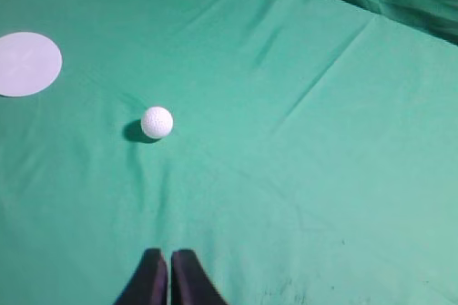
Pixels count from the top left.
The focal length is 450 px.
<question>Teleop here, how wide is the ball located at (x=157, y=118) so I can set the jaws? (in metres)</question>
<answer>about 0.039 metres</answer>
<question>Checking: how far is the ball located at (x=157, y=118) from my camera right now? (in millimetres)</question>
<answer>about 541 millimetres</answer>
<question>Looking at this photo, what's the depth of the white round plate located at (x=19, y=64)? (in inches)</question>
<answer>about 26.0 inches</answer>
